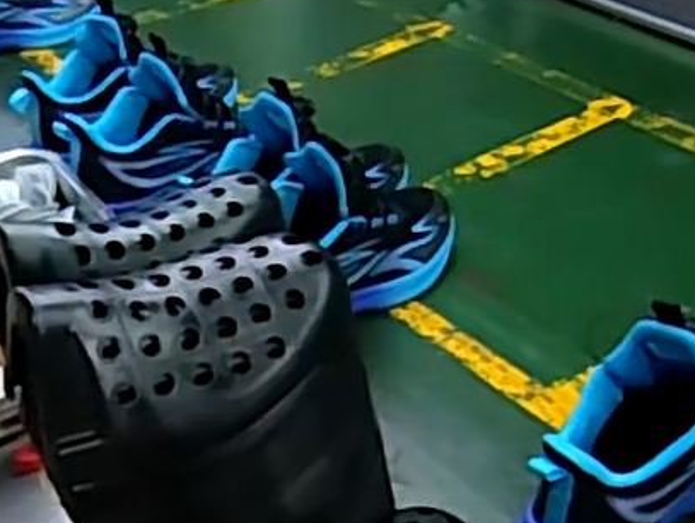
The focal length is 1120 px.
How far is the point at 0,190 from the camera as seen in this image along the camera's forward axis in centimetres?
102.8

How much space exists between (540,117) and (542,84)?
78 mm

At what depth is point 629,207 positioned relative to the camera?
3.684 feet

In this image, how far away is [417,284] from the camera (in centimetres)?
98.7

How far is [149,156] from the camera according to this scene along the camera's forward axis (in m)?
1.08

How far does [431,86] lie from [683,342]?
760mm

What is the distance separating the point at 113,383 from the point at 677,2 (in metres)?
1.48

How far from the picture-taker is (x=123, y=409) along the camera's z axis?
0.46 m

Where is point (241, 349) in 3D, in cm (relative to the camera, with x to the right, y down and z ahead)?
(-4.7, 3.9, 49.1)

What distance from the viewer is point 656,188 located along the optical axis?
1.15 metres

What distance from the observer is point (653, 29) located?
1561mm

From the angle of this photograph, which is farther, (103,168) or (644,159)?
(644,159)

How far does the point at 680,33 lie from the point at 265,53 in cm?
99.0

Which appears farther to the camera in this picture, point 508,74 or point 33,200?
point 508,74

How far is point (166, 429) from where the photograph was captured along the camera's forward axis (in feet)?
1.61

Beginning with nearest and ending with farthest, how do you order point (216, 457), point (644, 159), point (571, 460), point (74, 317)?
point (74, 317) < point (216, 457) < point (571, 460) < point (644, 159)

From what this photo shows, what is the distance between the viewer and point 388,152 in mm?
1119

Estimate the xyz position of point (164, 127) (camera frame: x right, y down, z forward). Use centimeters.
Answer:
(-17.4, -12.8, 106.4)

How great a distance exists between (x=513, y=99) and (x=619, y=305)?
431 millimetres

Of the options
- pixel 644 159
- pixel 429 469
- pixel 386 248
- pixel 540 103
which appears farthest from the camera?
pixel 540 103

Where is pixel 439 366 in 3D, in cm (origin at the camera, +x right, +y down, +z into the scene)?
(7.7, 8.7, 92.8)

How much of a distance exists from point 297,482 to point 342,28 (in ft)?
5.99

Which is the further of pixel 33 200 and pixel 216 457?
pixel 33 200
